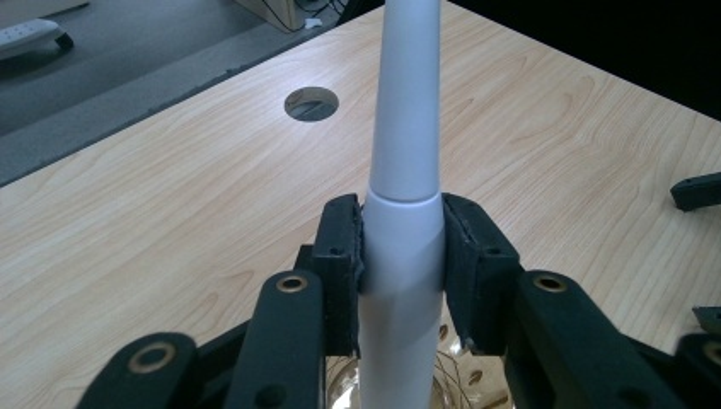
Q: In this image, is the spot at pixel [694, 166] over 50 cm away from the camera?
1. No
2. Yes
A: 1. No
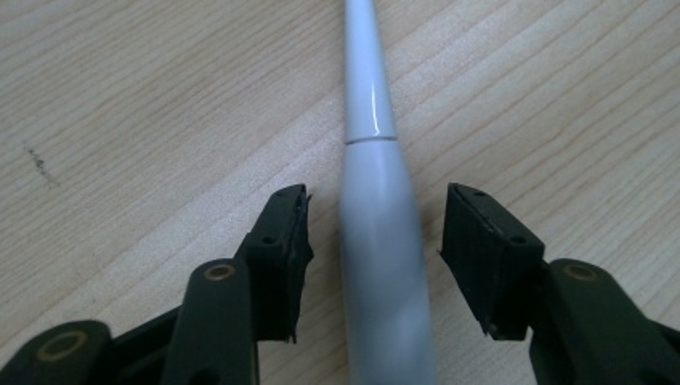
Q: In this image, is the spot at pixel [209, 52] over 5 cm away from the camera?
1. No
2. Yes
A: 2. Yes
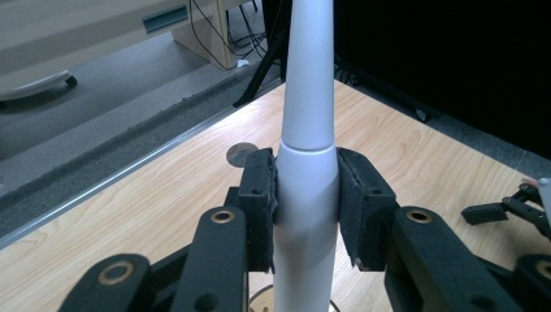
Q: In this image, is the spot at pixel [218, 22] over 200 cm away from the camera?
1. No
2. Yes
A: 1. No
